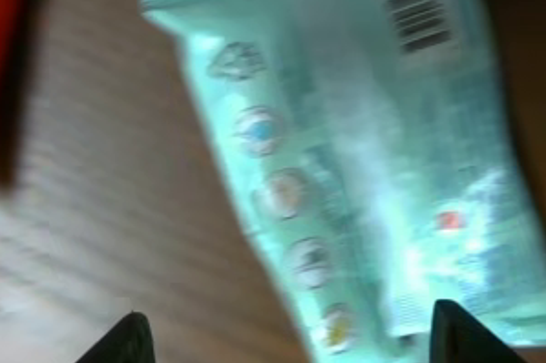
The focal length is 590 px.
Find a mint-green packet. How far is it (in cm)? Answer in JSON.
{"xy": [325, 24], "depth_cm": 14.2}
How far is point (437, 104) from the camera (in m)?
0.145
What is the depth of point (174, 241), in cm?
17.1
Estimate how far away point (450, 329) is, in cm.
8.3
